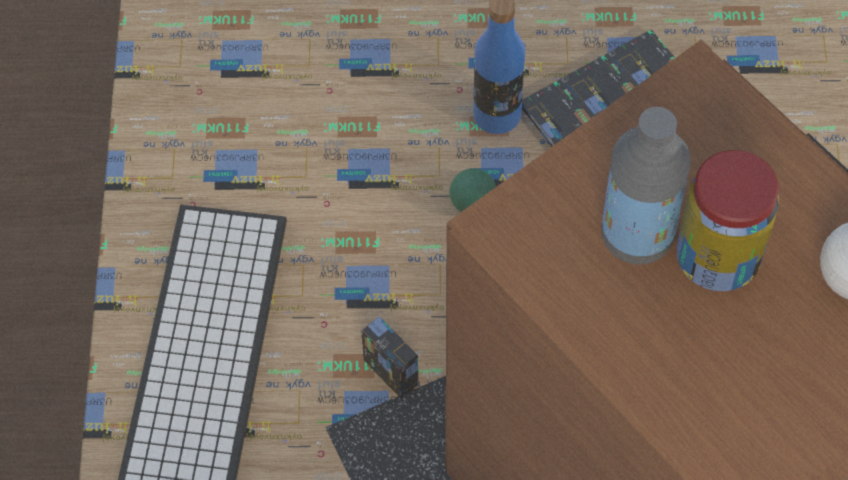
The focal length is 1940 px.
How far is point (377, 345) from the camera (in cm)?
217.2
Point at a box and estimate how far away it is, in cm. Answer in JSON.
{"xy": [390, 357], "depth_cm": 216.5}
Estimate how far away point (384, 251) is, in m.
2.32
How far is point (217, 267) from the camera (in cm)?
229.3
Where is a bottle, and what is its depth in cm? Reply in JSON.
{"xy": [645, 189], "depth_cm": 156.4}
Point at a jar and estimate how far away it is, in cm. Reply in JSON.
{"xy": [728, 220], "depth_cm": 155.5}
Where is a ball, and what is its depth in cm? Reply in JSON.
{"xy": [470, 187], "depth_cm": 229.9}
